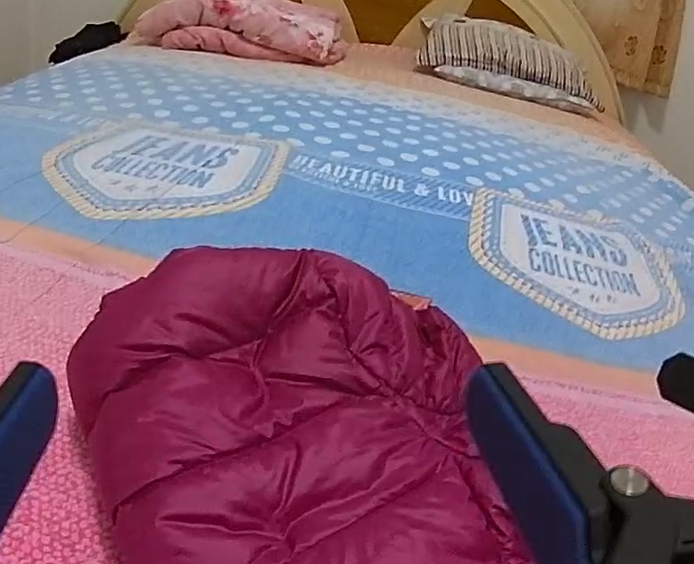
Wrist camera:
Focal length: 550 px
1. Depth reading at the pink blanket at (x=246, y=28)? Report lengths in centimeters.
137.8
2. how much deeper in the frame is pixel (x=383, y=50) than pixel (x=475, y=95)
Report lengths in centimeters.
30.8
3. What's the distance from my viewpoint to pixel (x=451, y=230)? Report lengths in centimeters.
72.4
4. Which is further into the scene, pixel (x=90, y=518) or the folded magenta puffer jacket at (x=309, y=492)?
pixel (x=90, y=518)
